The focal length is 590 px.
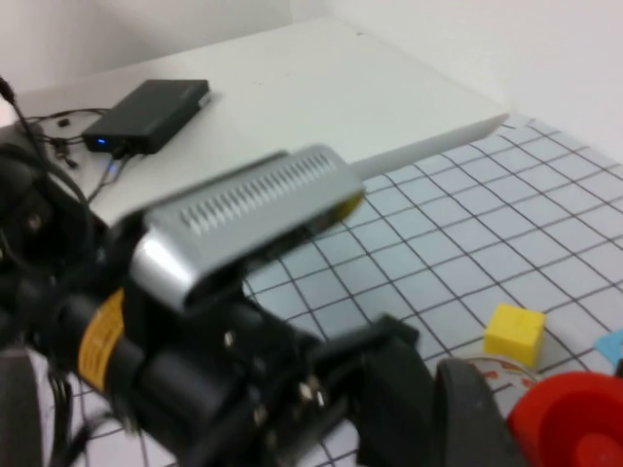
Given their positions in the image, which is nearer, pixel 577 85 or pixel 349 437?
pixel 349 437

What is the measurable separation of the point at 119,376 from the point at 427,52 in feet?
2.505

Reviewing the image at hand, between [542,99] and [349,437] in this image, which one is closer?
[349,437]

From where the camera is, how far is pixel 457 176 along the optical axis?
0.646 m

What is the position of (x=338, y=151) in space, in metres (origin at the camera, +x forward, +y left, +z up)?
(0.709, -0.042, 0.109)

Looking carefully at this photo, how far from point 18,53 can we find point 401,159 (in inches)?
30.34

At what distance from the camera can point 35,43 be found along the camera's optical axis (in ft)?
3.527

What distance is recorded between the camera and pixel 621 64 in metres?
0.581

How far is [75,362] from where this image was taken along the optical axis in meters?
0.255

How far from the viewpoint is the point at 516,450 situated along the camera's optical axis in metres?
0.081

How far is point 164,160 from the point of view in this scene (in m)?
0.730

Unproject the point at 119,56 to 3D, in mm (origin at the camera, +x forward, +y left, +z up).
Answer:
(1128, 351, 352)

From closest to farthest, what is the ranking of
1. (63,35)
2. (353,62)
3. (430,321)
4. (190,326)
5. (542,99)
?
(190,326) → (430,321) → (542,99) → (353,62) → (63,35)

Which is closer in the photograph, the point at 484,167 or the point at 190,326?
the point at 190,326

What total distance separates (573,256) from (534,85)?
0.272 metres

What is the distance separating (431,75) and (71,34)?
0.668 meters

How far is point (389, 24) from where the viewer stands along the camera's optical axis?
0.948 metres

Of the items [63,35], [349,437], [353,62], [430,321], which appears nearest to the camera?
[349,437]

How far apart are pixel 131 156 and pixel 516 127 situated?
0.473 m

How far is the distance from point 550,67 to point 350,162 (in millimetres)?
248

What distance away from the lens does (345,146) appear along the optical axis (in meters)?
0.718

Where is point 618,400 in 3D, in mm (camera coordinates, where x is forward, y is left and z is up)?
(111, -59, -30)

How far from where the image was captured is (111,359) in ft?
0.787
